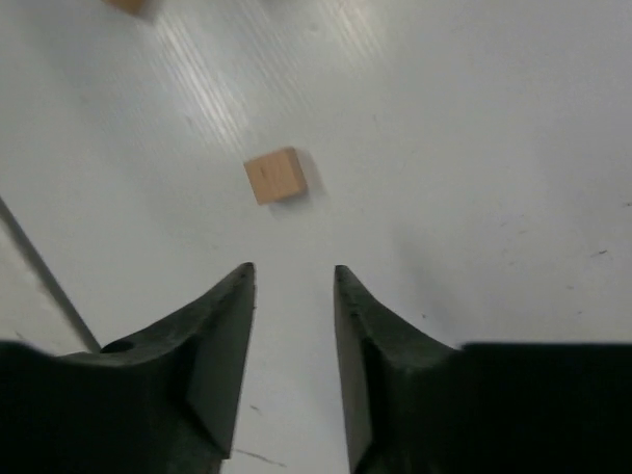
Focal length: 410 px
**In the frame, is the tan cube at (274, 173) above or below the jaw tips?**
above

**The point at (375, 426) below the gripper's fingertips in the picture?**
yes

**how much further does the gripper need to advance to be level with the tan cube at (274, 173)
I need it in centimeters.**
11.0 cm

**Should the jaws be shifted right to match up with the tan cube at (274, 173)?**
no

